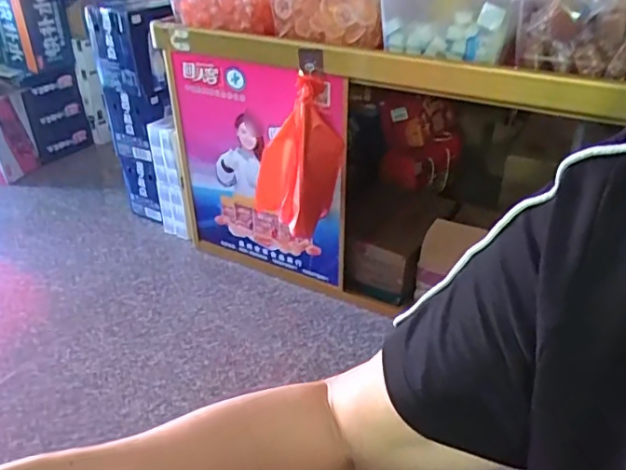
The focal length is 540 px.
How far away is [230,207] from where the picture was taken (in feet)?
5.808

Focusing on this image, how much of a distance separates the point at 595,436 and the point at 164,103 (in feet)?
6.473

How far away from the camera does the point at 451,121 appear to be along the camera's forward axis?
2.363 meters

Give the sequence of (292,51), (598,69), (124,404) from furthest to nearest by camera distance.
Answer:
1. (292,51)
2. (124,404)
3. (598,69)

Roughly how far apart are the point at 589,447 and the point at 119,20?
6.411ft

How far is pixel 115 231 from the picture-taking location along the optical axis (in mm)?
2087

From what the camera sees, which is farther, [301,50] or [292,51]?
[292,51]

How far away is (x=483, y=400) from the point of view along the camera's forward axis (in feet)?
0.844

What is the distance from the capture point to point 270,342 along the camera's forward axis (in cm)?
149.6

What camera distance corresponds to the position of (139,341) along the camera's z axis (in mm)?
1513

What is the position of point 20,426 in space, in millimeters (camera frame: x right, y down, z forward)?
(-681, 446, 1259)

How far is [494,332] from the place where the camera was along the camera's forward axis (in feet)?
0.788

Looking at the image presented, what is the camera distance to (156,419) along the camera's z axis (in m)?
1.286

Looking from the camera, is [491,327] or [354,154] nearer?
[491,327]

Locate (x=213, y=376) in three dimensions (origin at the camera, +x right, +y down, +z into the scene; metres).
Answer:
(-0.255, 0.363, 1.388)

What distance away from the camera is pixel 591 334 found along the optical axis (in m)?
0.200

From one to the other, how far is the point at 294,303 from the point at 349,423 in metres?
1.335

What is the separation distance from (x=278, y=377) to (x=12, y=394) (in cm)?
66.9

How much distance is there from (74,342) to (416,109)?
1.482 meters

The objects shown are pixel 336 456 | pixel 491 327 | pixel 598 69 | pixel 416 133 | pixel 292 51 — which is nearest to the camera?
pixel 491 327

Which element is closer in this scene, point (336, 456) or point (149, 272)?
point (336, 456)

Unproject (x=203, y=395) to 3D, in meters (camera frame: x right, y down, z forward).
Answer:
(-0.271, 0.398, 1.336)

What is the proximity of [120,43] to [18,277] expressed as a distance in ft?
2.843
